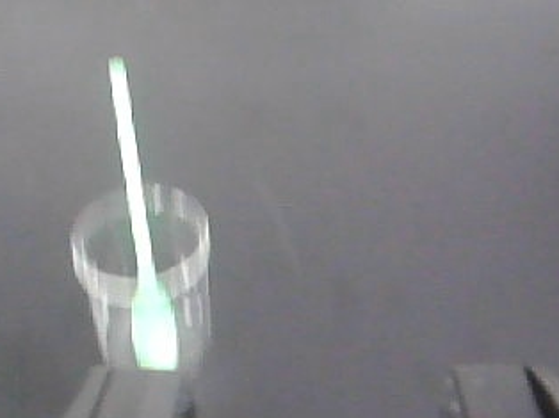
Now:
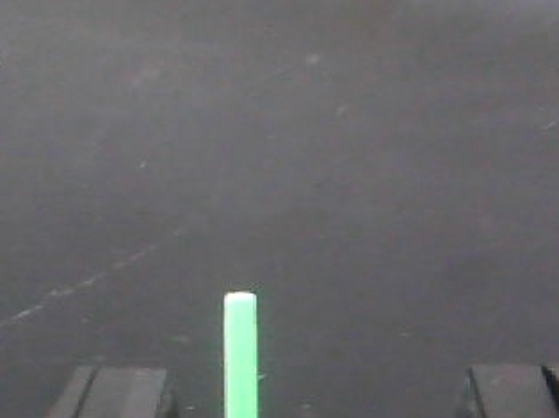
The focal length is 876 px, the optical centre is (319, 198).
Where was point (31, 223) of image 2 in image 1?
out of view
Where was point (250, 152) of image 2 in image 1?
[104, 64]
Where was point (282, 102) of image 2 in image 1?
[122, 32]
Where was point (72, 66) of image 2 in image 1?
out of view
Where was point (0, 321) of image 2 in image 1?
out of view
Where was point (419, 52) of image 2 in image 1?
out of view
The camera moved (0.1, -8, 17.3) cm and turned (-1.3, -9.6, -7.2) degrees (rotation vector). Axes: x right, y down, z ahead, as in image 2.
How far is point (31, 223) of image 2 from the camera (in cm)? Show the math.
In image 1: out of view, so can't triangulate
Depth ≈ 31.2 cm
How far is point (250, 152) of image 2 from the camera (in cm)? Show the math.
In image 1: (104, 64)
Lens distortion: small
With the camera's turn undone = (104, 64) rotated by (1.3, 9.6, 7.2) degrees = (273, 31)
Parallax in y = 31 − 152 = -121 px
Pixels from centre = 31 − 198 = -167 px
Depth = (focal length × move down − pixels from centre × move ahead) / parallax = (876 × (-8) − (-167) × 17.3) / (-121) = (-7008 − (-2889.1)) / (-121) = -4118.9 / (-121) = 34.0 cm
